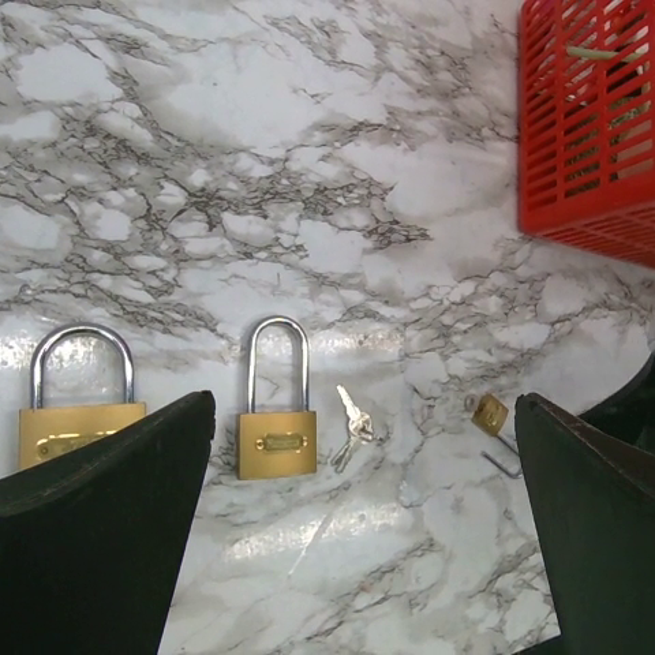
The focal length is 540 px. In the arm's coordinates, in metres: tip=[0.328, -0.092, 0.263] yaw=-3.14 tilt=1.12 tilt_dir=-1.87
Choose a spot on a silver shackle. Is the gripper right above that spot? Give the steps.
Silver shackle: at (71, 330)
Going straight down, the gripper lands at: (183, 411)
Gap right in the image ≈ -0.069 m
Gap up in the image ≈ 0.047 m
Image right, in the arm's axes = (cos(yaw), sin(yaw)) = (cos(-3.14), sin(-3.14)) = (-1.000, -0.002)
Image up, in the arm's axes = (-sin(yaw), cos(yaw)) = (0.002, -1.000)
Move = gap right × image right + gap up × image up = -0.069 × (-1.000, -0.002) + 0.047 × (0.002, -1.000) = (0.069, -0.047) m
New position = tip + move = (0.328, -0.092) + (0.069, -0.047) = (0.397, -0.139) m
Distance to move = √(0.069² + (-0.047)²) = 0.083 m
Lined up (within 0.02 m)? 0.083 ≥ 0.02, so no
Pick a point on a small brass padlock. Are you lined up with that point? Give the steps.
Small brass padlock: at (489, 416)
Going straight down, the gripper lands at: (183, 411)
Gap right in the image ≈ 0.258 m
Gap up in the image ≈ -0.003 m
Image right, in the arm's axes = (cos(yaw), sin(yaw)) = (cos(-3.14), sin(-3.14)) = (-1.000, -0.002)
Image up, in the arm's axes = (-sin(yaw), cos(yaw)) = (0.002, -1.000)
Move = gap right × image right + gap up × image up = 0.258 × (-1.000, -0.002) + (-0.003) × (0.002, -1.000) = (-0.258, 0.002) m
New position = tip + move = (0.328, -0.092) + (-0.258, 0.002) = (0.070, -0.090) m
Distance to move = √((-0.258)² + 0.002²) = 0.258 m
Lined up (within 0.02 m)? 0.258 ≥ 0.02, so no
